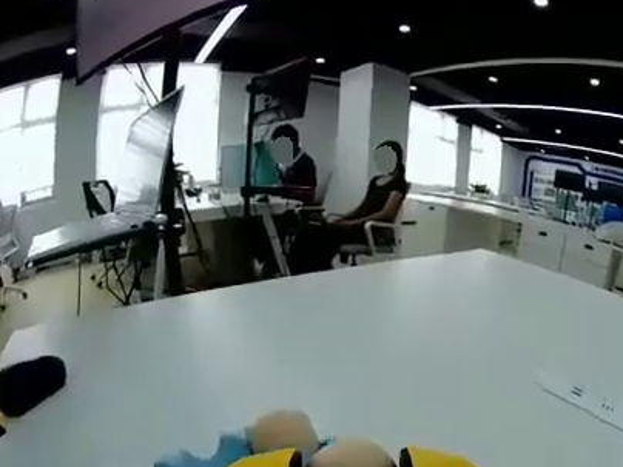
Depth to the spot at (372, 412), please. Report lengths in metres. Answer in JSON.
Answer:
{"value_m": 0.241}
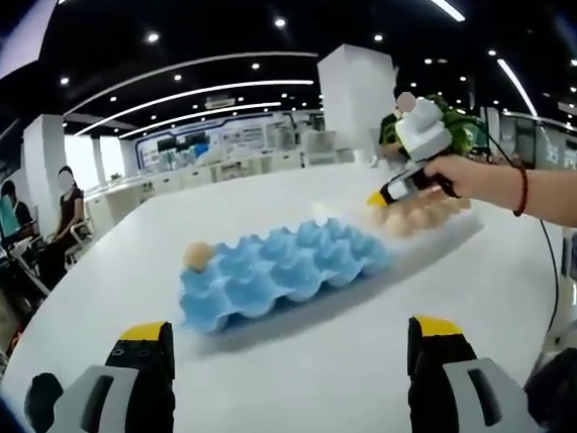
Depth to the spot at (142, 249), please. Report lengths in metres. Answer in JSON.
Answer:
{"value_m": 0.381}
